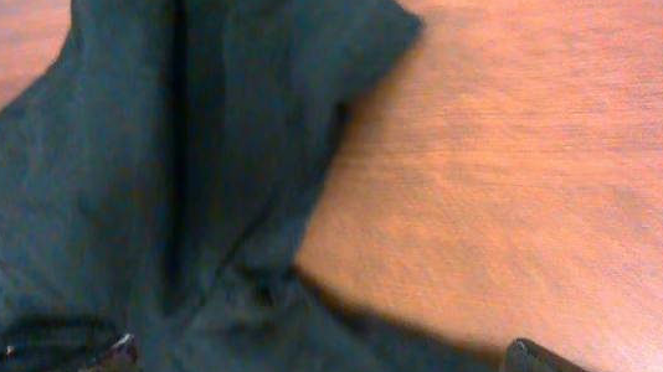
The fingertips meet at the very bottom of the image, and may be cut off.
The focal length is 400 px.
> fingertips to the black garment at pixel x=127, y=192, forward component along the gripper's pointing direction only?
8.5 in.
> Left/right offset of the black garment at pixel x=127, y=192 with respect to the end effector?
Left 6.0 in.
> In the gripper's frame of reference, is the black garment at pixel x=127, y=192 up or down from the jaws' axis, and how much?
Down 1.8 in.
